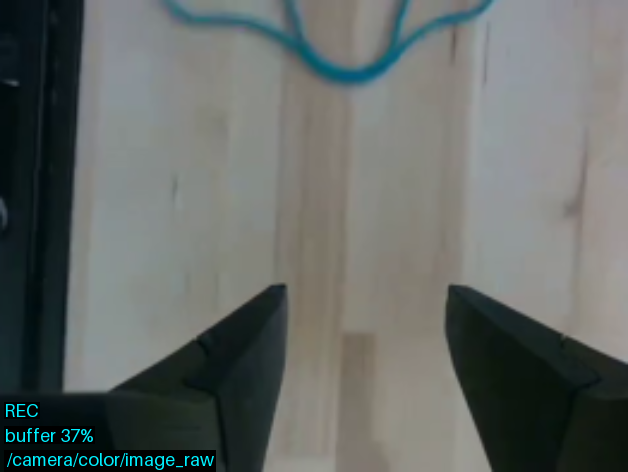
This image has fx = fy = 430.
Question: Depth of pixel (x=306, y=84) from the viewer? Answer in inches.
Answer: 6.0 inches

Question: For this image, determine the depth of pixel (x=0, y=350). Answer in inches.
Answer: 6.0 inches

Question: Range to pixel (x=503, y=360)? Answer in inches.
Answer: 3.0 inches

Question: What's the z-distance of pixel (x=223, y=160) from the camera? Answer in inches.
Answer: 6.0 inches

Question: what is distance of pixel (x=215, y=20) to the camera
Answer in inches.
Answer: 6.0 inches

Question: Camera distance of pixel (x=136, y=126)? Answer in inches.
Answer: 6.0 inches

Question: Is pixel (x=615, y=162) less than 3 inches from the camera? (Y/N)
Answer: N

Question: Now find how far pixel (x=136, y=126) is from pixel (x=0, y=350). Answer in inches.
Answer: 3.6 inches

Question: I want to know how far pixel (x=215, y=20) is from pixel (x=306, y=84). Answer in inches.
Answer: 1.6 inches

